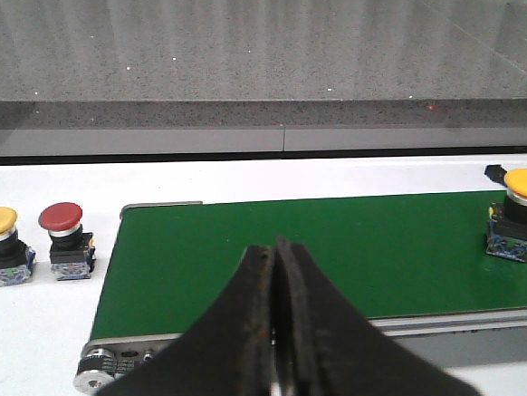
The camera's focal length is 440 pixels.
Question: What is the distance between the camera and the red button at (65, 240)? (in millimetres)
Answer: 433 mm

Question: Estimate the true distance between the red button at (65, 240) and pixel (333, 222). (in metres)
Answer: 0.258 m

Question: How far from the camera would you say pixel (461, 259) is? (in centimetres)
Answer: 39.1 cm

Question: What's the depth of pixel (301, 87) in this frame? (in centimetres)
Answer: 61.7 cm

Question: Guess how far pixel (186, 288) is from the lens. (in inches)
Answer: 14.4 in

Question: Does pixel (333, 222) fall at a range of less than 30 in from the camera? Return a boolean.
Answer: true

